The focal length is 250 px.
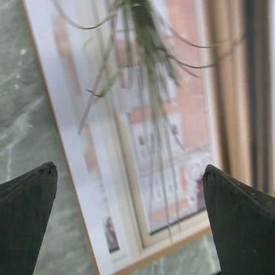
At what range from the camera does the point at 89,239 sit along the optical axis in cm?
26.7

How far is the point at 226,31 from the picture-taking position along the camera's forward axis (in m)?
0.284

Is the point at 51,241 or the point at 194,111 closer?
the point at 51,241

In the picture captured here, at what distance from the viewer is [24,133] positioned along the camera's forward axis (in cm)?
22.0

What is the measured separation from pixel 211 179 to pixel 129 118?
14.0 centimetres

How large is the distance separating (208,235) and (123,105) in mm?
225

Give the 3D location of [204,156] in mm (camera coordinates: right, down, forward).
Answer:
(84, 23, 306)

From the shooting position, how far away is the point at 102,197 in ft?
0.858

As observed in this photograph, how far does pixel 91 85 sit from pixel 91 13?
0.209ft

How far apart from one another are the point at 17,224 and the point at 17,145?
135 millimetres

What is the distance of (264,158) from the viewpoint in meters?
0.353

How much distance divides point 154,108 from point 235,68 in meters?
0.119

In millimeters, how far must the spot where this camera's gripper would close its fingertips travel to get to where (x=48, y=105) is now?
116

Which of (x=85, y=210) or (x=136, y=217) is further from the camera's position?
(x=136, y=217)

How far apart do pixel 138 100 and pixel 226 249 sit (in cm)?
17.5

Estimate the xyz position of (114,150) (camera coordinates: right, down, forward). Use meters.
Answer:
(-0.024, 0.013, 0.255)

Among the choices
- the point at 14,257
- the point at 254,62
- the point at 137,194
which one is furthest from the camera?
the point at 254,62

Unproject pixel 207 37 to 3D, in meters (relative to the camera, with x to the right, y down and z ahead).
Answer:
(0.078, -0.112, 0.274)

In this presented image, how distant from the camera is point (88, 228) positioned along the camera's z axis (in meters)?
0.262

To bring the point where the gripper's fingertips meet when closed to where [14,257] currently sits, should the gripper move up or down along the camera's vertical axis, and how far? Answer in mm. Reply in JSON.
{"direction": "down", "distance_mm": 30}

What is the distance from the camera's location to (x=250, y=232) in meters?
0.084

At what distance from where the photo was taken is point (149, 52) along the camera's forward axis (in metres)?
0.250

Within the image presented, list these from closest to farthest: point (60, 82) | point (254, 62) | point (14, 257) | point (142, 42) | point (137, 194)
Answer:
point (14, 257)
point (60, 82)
point (142, 42)
point (137, 194)
point (254, 62)

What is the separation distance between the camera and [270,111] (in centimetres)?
34.2

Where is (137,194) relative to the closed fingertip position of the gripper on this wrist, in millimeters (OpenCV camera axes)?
(5, 47, 130)

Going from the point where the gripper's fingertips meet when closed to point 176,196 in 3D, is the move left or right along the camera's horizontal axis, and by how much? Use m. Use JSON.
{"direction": "right", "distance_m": 0.053}
